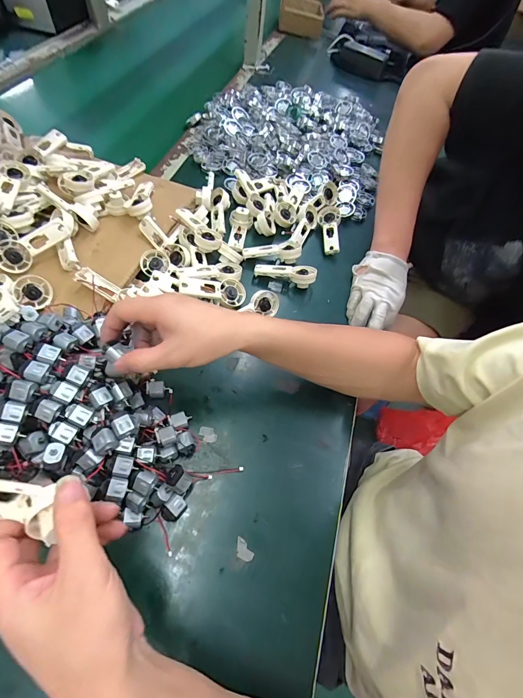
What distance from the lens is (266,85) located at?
2.569 ft

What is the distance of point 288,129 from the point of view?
679 millimetres

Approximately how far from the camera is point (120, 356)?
0.313 m

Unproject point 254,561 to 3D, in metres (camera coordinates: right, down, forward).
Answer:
(-0.007, 0.210, 0.329)

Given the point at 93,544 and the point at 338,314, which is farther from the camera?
the point at 338,314

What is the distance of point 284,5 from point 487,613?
4.516 ft

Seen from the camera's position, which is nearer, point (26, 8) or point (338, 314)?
point (338, 314)

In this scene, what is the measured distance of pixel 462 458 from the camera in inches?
11.53

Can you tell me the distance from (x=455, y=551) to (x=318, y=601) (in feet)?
0.490

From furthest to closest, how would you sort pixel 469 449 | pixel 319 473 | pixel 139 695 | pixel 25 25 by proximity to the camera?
pixel 25 25, pixel 319 473, pixel 469 449, pixel 139 695

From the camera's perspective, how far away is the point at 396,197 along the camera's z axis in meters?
0.625

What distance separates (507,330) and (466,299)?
1.420ft

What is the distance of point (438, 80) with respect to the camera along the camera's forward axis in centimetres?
47.1

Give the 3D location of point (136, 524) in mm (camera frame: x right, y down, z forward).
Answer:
(-120, 169, 321)

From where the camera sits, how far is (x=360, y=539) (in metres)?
0.384

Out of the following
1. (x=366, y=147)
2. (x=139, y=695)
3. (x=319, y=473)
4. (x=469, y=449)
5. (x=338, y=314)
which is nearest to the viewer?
(x=139, y=695)

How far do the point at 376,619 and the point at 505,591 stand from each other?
16.0cm

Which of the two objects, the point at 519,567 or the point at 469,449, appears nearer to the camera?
the point at 519,567

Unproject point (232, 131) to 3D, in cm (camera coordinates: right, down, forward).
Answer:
(-5.7, -42.8, 65.5)

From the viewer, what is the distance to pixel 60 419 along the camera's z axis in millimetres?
311

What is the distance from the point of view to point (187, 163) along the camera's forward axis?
633 millimetres

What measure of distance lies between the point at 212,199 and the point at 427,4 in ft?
4.171

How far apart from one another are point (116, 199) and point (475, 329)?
35.80 inches
